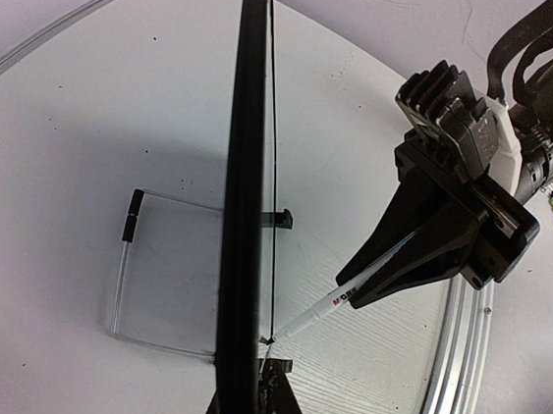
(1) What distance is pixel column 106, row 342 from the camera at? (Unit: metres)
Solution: The depth is 0.261 metres.
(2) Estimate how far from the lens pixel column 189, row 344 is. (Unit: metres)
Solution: 0.288 metres from the camera.
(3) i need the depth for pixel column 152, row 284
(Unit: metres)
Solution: About 0.301 metres.
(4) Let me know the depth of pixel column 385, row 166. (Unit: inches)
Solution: It's roughly 19.1 inches from the lens.
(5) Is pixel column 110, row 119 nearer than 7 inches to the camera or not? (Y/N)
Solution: N
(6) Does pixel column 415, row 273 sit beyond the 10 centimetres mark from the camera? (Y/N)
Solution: Y
